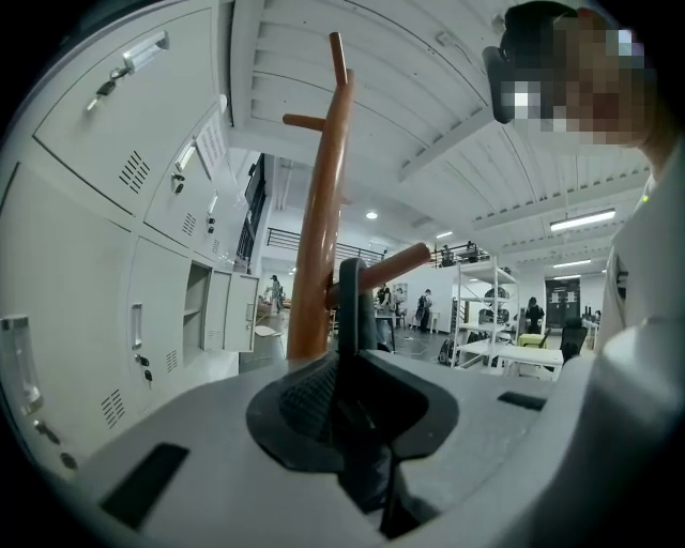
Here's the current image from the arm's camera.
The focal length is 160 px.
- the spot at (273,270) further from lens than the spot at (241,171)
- yes
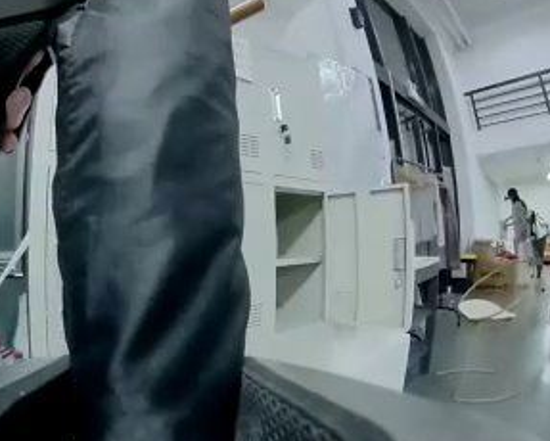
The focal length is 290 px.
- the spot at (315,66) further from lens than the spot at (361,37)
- no
